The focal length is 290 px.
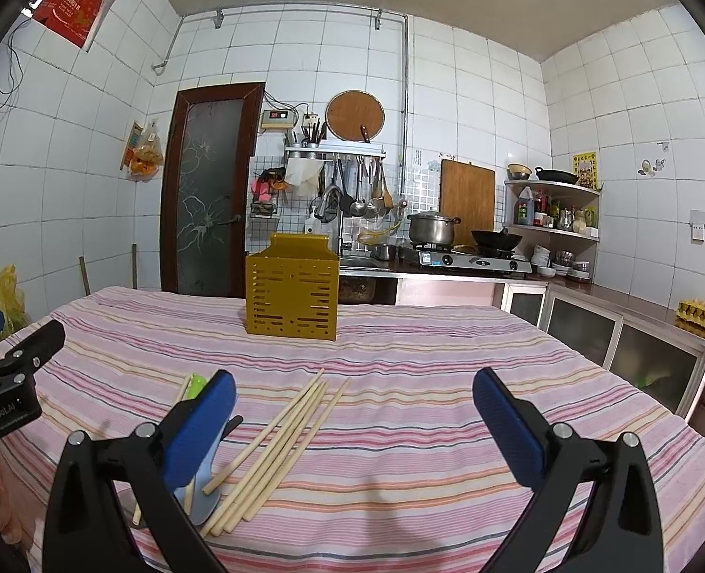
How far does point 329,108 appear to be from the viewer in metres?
1.552

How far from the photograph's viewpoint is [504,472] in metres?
0.177

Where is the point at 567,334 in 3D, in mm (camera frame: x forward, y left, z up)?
(1214, -1158, -259)

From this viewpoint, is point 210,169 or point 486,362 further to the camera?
point 210,169

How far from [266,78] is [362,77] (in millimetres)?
638

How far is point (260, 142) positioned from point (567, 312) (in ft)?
6.671

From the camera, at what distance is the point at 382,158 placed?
5.380 feet

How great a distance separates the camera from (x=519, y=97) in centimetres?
168.2

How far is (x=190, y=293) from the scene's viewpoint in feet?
5.690

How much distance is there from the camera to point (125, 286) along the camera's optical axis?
149.2cm

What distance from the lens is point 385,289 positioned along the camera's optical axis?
1.320 meters

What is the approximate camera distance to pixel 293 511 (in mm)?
147

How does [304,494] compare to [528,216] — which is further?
[528,216]

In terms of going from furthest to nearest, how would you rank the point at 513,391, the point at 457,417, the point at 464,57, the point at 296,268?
the point at 464,57 > the point at 296,268 > the point at 513,391 > the point at 457,417

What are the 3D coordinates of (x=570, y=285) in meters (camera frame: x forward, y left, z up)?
(1.301, -1.253, 0.007)

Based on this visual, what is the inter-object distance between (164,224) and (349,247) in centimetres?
126.4

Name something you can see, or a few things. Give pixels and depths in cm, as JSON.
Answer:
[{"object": "spoon", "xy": [203, 508], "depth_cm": 12.8}]

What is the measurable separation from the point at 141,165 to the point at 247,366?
185.3cm
